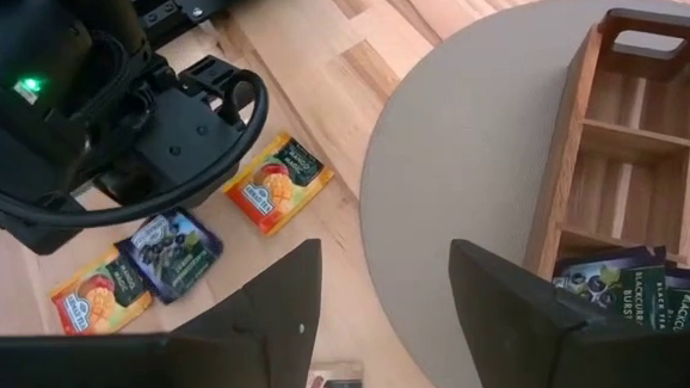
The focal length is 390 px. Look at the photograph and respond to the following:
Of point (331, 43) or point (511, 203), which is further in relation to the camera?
point (331, 43)

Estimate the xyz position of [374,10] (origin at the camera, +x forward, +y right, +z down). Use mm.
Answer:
(376, 29, -180)

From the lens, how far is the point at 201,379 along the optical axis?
37 millimetres

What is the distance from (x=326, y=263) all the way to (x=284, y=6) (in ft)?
0.882

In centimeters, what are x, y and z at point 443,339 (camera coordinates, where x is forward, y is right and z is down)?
(26.9, 6.9, 10.2)

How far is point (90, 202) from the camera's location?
0.357m

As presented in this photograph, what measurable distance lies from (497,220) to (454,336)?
9.1 centimetres

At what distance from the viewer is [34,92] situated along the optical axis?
0.142 meters

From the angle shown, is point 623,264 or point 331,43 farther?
point 331,43

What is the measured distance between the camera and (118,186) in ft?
0.795

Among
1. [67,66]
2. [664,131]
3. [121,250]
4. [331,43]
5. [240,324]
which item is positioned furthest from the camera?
[331,43]

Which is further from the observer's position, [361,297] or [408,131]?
[408,131]

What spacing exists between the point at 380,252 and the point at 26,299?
307 mm

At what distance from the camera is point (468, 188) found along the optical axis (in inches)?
11.87

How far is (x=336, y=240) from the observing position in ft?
1.005

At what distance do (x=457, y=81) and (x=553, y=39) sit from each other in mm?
92

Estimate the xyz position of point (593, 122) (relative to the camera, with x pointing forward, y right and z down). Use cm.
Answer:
(25.2, 16.6, -4.8)

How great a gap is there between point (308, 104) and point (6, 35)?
234 millimetres

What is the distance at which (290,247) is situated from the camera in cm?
31.1

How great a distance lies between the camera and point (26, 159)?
0.496ft

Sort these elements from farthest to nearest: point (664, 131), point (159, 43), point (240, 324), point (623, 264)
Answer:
point (159, 43) → point (664, 131) → point (623, 264) → point (240, 324)

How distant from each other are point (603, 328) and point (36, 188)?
0.199 meters

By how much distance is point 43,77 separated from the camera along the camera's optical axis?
0.476ft
